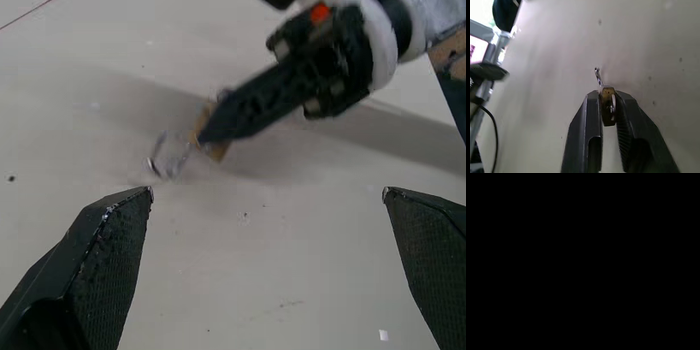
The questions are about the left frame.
What distance is point (124, 249) from the camera at? [mm]
=> 79 millimetres
Compare the depth of the shackle seen at (170, 155) and point (404, 128); which is closer to the camera?
=> The shackle seen at (170, 155)
Does point (464, 150) lie beyond 100 millimetres of the camera? (Y/N)
=> Y
